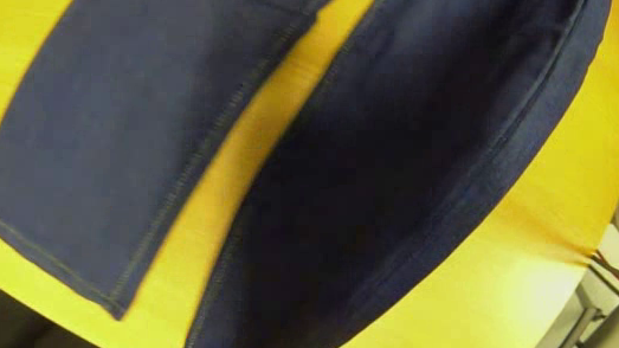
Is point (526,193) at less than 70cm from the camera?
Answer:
yes
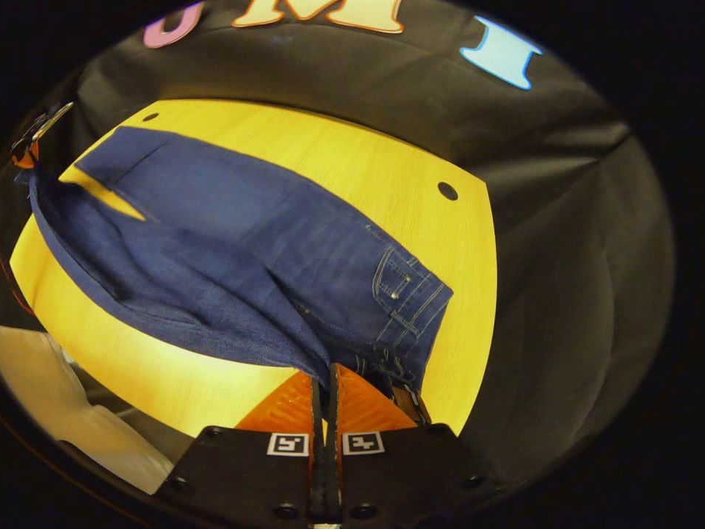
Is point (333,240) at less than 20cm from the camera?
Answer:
no
